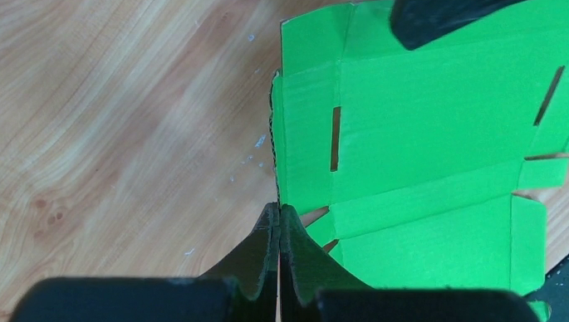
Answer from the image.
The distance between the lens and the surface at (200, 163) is 7.8 inches.
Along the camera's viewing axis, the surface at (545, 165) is 8.4 inches out.
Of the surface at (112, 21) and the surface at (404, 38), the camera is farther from the surface at (112, 21).
